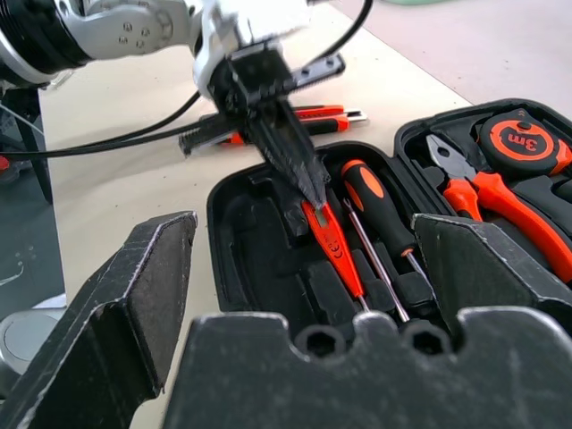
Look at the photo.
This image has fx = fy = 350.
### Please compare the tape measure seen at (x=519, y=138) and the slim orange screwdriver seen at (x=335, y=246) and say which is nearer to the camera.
The slim orange screwdriver.

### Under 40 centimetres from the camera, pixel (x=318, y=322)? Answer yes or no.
Yes.

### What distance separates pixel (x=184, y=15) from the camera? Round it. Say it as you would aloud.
Twenty-five centimetres.

